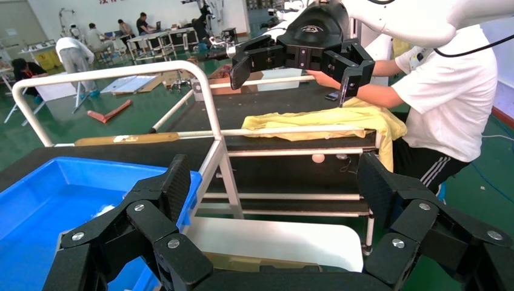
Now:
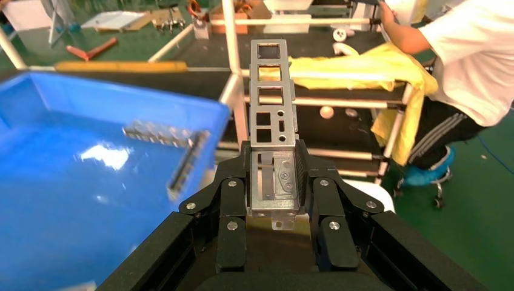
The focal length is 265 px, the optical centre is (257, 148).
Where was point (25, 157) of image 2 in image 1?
[50, 225]
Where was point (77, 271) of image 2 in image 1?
out of view
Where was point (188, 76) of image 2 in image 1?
[180, 144]
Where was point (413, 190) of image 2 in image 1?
hidden
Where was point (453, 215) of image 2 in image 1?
hidden
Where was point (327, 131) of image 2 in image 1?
[318, 175]
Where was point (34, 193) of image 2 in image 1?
[55, 252]
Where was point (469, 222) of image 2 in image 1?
hidden
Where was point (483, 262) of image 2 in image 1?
out of view
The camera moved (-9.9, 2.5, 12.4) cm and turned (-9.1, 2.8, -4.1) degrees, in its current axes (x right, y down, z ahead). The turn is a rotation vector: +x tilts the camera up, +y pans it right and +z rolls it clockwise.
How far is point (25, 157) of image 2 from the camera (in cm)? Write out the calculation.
In image 1: (50, 225)
Lens distortion: small
Corrected for the turn = (50, 225) rotated by (9.1, -2.8, 4.1) degrees = (31, 168)
Shift in y = 168 - 157 = 11 px
Pixels from centre = 168 - 148 = 20 px
Depth = (focal length * move down - pixels from centre * move ahead) / shift = (265 * 2.5 - 20 * 12.4) / 11 = (662.5 - 248) / 11 = 414.5 / 11 = 37.7 cm
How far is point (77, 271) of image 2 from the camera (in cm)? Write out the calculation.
In image 1: out of view, so can't triangulate
Estimated depth: about 28.5 cm
